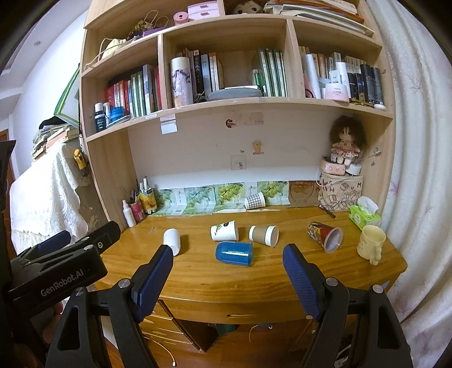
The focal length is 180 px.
Prompt: Along its longest axis, how long is the brown paper cup at (263,235) (mm)? Just the number.
Response: 99

Prompt: Teleop here, how wide is the brown paper cup at (263,235) so I can set the jaws (mm)? Just the number.
Response: 62

Prompt: What's the distance between the blue cup at (234,253) and the brown paper cup at (263,235) (mm)? Just the number.
Response: 116

Prompt: How far are the cream mug at (371,244) and the leaf-print paper cup at (224,230) from each other (mm)? Just the number.
Response: 479

